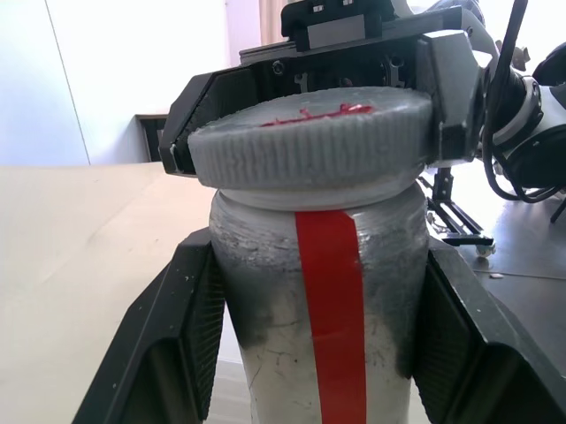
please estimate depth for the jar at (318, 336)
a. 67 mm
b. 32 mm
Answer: a.
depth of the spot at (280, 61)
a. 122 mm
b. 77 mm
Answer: a.
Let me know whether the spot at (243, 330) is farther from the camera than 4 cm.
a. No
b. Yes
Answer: b.
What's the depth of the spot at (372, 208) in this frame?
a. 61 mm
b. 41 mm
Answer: a.
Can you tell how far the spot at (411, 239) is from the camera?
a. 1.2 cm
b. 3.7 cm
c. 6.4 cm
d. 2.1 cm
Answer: c.
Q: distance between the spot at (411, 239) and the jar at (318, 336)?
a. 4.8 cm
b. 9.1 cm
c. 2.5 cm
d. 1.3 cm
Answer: c.
